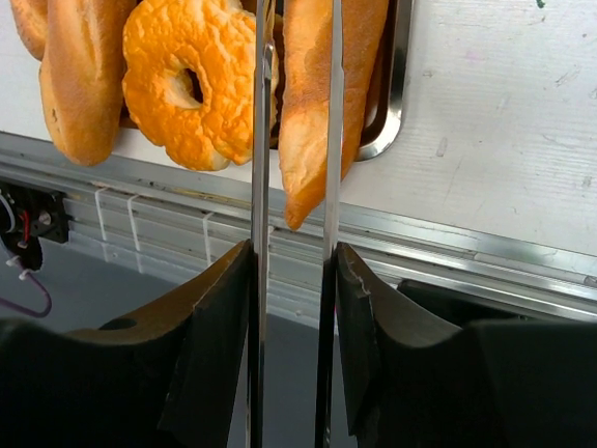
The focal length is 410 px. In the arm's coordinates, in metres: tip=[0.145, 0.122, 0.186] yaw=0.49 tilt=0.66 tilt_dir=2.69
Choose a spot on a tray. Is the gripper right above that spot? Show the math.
Tray: pixel (384, 118)
Going straight down, the gripper lands at: (402, 150)
Error right in the image ≈ -0.014 m
Error up in the image ≈ 0.023 m
Image right, in the arm's axes = (cos(yaw), sin(yaw)) = (cos(0.49), sin(0.49)) = (0.882, 0.471)
Image up, in the arm's axes = (-sin(yaw), cos(yaw)) = (-0.471, 0.882)
Move = error right × image right + error up × image up = -0.014 × (0.882, 0.471) + 0.023 × (-0.471, 0.882) = (-0.023, 0.014) m
New position = tip + move = (0.145, 0.122) + (-0.023, 0.014) = (0.122, 0.136) m
Distance to move = √((-0.023)² + 0.014²) = 0.027 m
Lined up (within 0.02 m)? 0.027 ≥ 0.02, so no
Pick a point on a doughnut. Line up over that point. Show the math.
Doughnut: pixel (194, 27)
Going straight down, the gripper lands at: (402, 150)
Error right in the image ≈ -0.144 m
Error up in the image ≈ 0.083 m
Image right, in the arm's axes = (cos(yaw), sin(yaw)) = (cos(0.49), sin(0.49)) = (0.882, 0.471)
Image up, in the arm's axes = (-sin(yaw), cos(yaw)) = (-0.471, 0.882)
Move = error right × image right + error up × image up = -0.144 × (0.882, 0.471) + 0.083 × (-0.471, 0.882) = (-0.166, 0.005) m
New position = tip + move = (0.145, 0.122) + (-0.166, 0.005) = (-0.021, 0.127) m
Distance to move = √((-0.166)² + 0.005²) = 0.166 m
Lined up already (within 0.02 m)? 0.166 ≥ 0.02, so no
